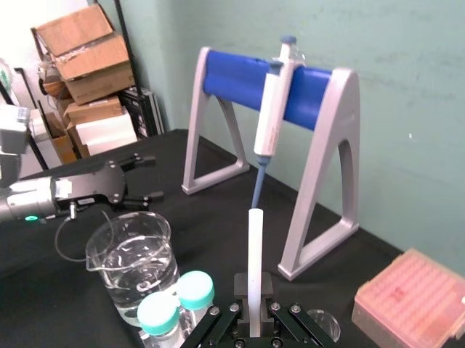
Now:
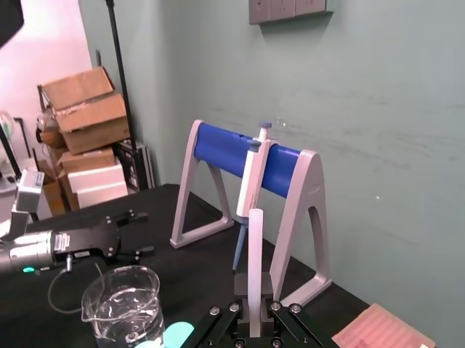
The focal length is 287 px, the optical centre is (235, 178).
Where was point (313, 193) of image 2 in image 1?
[347, 122]
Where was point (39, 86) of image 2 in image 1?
[33, 29]
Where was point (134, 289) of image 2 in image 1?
[143, 237]
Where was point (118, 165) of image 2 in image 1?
[126, 115]
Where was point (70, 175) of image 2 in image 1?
[78, 127]
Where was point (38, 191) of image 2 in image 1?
[22, 128]
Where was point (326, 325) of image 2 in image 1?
[354, 271]
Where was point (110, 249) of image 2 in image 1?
[116, 195]
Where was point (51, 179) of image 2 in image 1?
[61, 132]
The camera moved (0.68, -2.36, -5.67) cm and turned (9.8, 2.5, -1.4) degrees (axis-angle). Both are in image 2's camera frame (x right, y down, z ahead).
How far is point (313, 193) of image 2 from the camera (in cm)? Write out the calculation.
Match in image 1: (347, 122)
Lens distortion: small
With the camera's turn undone = (347, 122) rotated by (-9.8, -2.5, 1.4) degrees = (332, 175)
Shift in x = 332 - 313 = 19 px
Pixels from centre = 332 - 235 = 97 px
Depth = (focal length × move right - pixels from centre × move ahead) / shift = (287 × 0.68 - 97 × (-5.67)) / 19 = (195.16 - (-549.99)) / 19 = 745.15 / 19 = 39.2 cm
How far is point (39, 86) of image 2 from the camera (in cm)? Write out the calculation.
Match in image 1: (33, 29)
Lens distortion: small
With the camera's turn undone = (33, 29) rotated by (-9.8, -2.5, 1.4) degrees = (32, 79)
Shift in x = 32 - 39 = -7 px, too small to triangulate
Depth by eye ≈ 151.6 cm
